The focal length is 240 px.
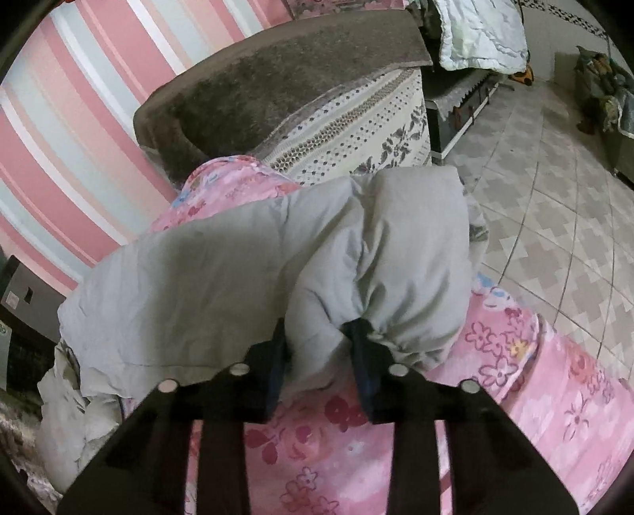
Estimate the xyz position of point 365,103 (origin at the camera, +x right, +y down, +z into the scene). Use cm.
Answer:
(11.3, -37.6, 49.1)

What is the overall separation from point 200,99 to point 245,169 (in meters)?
0.157

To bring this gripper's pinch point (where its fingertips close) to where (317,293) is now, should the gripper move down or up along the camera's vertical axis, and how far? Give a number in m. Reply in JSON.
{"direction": "up", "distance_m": 0.023}

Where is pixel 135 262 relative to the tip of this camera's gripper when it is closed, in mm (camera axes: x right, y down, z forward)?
(-141, -34, 18)

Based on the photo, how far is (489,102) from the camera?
1.418 m

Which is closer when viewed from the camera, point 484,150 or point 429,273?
point 429,273

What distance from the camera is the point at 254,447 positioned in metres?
0.097

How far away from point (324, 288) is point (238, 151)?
35.1 centimetres

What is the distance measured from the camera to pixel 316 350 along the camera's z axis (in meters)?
0.094

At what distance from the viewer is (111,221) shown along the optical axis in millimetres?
596

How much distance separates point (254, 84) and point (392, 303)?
39.4 cm

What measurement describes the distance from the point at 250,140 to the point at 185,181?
139 mm

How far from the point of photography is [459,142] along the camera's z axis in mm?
1238

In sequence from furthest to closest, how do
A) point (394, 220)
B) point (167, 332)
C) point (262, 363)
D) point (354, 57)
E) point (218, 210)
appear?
point (354, 57) → point (218, 210) → point (167, 332) → point (394, 220) → point (262, 363)

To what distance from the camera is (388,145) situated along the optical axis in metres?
0.628

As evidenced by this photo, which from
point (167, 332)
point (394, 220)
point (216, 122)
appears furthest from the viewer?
point (216, 122)

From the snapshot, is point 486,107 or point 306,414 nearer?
point 306,414

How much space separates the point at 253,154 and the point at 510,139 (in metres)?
1.741

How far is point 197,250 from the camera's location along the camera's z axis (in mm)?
135

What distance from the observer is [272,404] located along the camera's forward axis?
2.56 inches

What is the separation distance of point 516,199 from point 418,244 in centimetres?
129.2

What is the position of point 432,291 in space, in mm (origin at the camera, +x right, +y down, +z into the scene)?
(47, 13, 93)

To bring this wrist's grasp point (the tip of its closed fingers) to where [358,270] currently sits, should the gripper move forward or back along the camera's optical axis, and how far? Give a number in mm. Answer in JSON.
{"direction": "back", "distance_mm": 28}

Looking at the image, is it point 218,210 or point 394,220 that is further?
point 218,210

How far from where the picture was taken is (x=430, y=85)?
90.0 centimetres

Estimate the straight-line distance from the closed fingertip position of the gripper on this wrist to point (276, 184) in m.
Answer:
0.165

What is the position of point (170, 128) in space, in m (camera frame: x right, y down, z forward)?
(-0.238, -0.210, 0.296)
